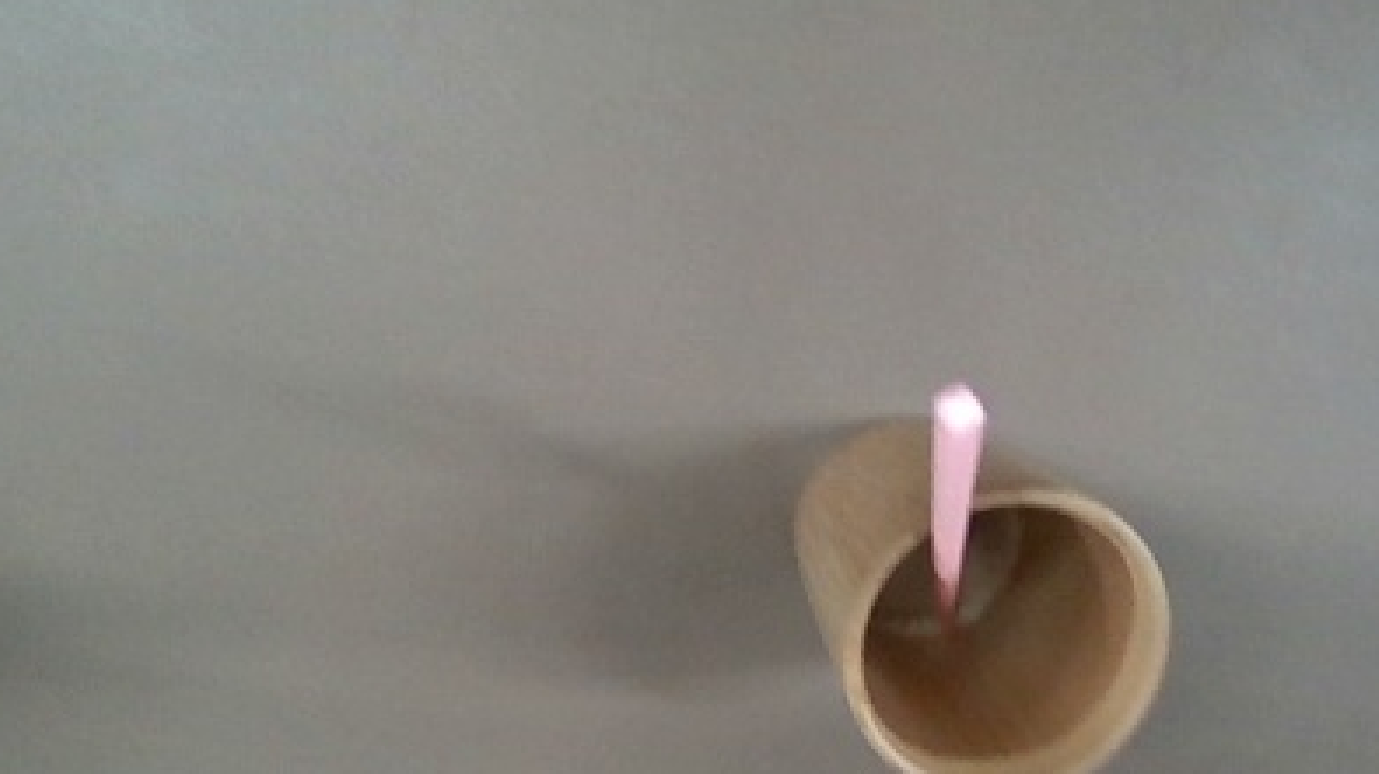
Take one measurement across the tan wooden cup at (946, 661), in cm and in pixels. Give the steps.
True span ≈ 8.0 cm
Edge pixels: (894, 768), (1035, 479)
Apparent span = √((1035 - 894)² + (768 - 479)²) = 322 px
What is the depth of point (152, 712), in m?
0.44
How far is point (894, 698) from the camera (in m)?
0.38
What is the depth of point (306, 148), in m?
0.42
